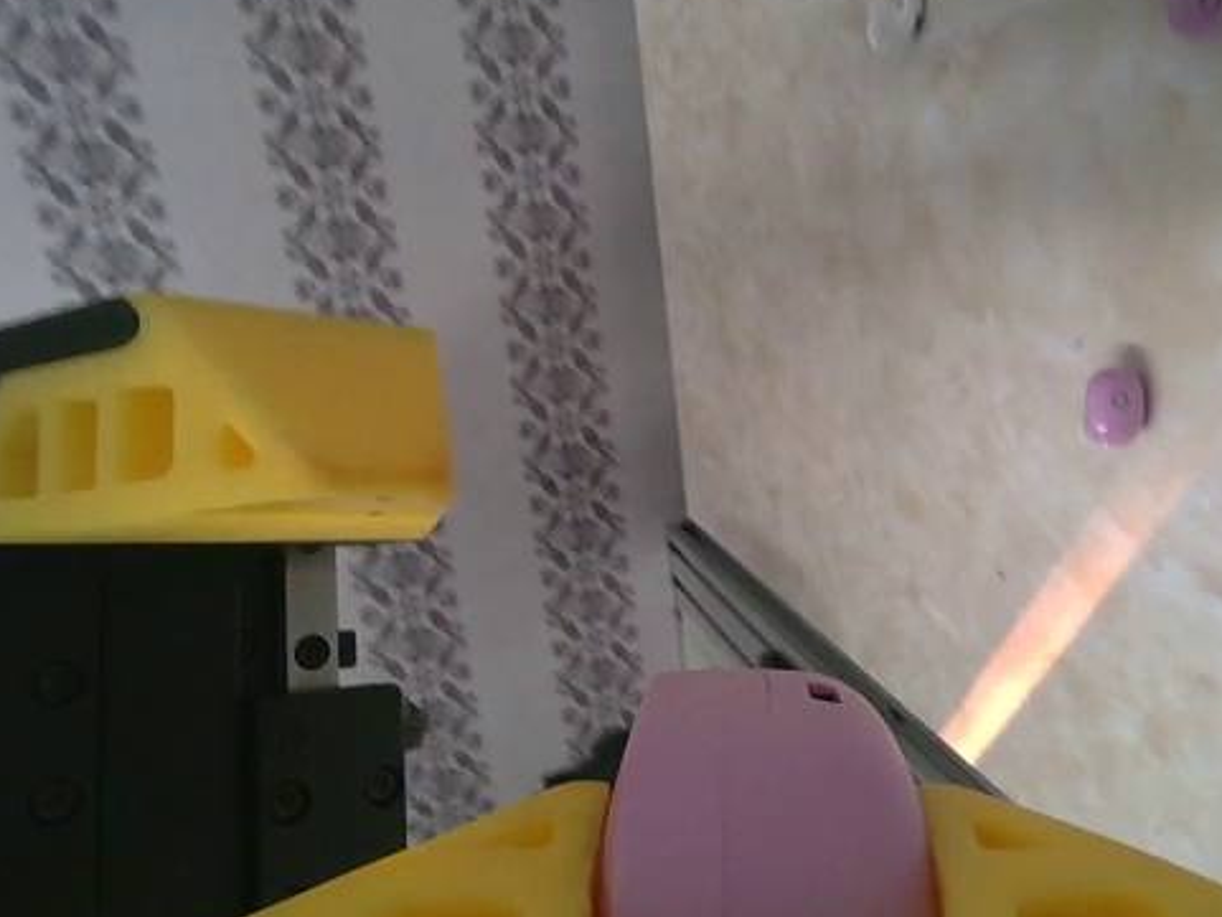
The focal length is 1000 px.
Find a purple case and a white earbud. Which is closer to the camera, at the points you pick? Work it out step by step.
Purple case: at (763, 819), depth ≈ 7.6 cm
White earbud: at (900, 1), depth ≈ 34.2 cm
Compare the depths: 7.6 < 34.2
Closer to the camera: purple case
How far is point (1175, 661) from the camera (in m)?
0.275
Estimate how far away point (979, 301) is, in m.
0.336
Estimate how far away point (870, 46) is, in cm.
37.4
